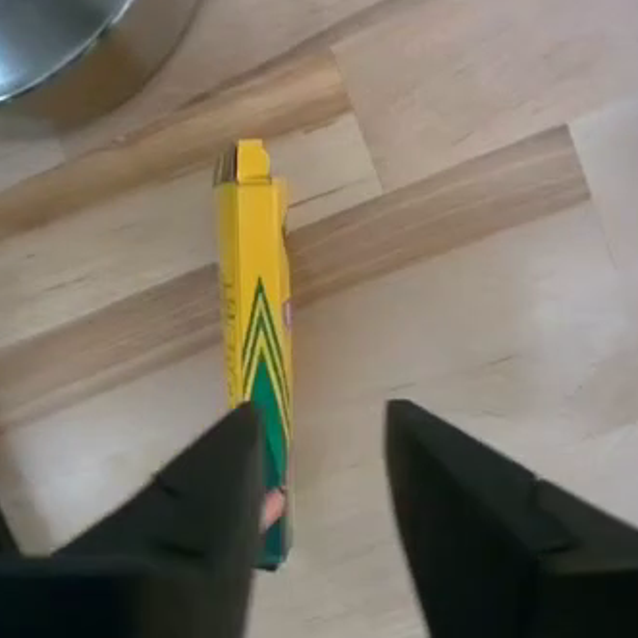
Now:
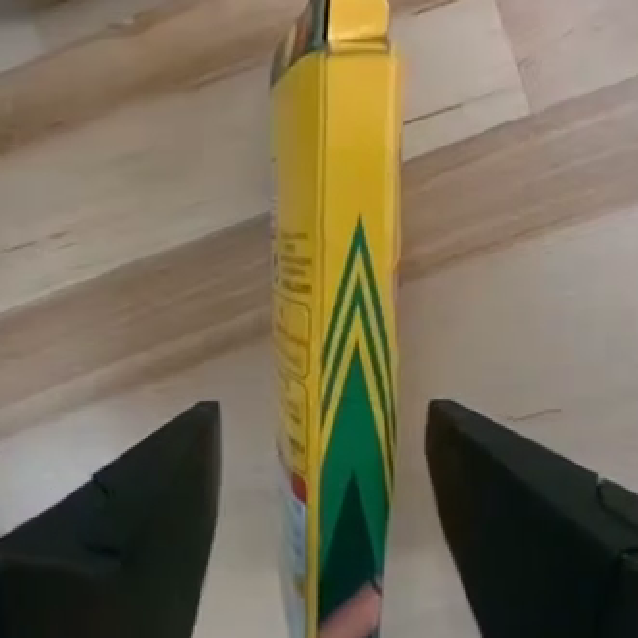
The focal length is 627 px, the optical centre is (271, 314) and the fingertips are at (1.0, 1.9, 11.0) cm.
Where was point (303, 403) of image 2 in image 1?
[233, 383]
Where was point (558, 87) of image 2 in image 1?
[400, 176]
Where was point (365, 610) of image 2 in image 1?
[280, 498]
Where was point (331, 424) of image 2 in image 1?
[250, 394]
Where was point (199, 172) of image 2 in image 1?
[172, 235]
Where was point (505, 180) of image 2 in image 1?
[372, 235]
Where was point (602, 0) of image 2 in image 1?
[424, 122]
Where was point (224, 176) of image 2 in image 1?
[189, 237]
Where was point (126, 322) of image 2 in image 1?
[128, 335]
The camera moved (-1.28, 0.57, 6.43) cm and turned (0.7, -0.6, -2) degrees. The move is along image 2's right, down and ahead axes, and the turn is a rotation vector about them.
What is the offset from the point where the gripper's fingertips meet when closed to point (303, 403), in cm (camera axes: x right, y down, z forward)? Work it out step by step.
In image 1: (233, 383)
Lens distortion: small
Without the rotation = (233, 383) rotated by (-0.7, 0.6, 2) degrees = (237, 389)
Disparity in x = 237 - 303 = -66 px
Pixels from centre = 237 - 271 = -34 px
Depth = (focal length × move right - pixels from centre × move ahead) / disparity = (627 × (-1.28) - (-34) × 6.43) / (-66) = (-802.56 - (-218.62)) / (-66) = -583.94 / (-66) = 8.8 cm
Right of the camera = (x - centre x) × depth / focal length = (303 - 271) × 8.8 / 627 = 0.4 cm
Down from the camera = (y - centre y) × depth / focal length = (403 - 314) × 8.8 / 627 = 1.2 cm
From the fingertips = (right, down, depth) - fingertips = (0.4, 1.2, 8.8) - (1.0, 1.9, 11.0) = (-0.6, -0.7, -2.2) cm
Between the fingers? maybe
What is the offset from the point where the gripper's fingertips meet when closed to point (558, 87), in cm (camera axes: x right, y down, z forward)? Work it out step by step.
In image 1: (400, 176)
Lens distortion: small
Without the rotation = (400, 176) rotated by (-0.7, 0.6, 2) degrees = (411, 188)
Disparity in x = 411 - 558 = -147 px
Pixels from centre = 411 - 271 = 140 px
Depth = (focal length × move right - pixels from centre × move ahead) / disparity = (627 × (-1.28) - 140 × 6.43) / (-147) = (-802.56 - 900.2) / (-147) = -1702.76 / (-147) = 11.6 cm
Right of the camera = (x - centre x) × depth / focal length = (558 - 271) × 11.6 / 627 = 5.3 cm
Down from the camera = (y - centre y) × depth / focal length = (87 - 314) × 11.6 / 627 = -4.2 cm
From the fingertips = (right, down, depth) - fingertips = (5.3, -4.2, 11.6) - (1.0, 1.9, 11.0) = (4.3, -6.1, 0.6) cm
Between the fingers? no
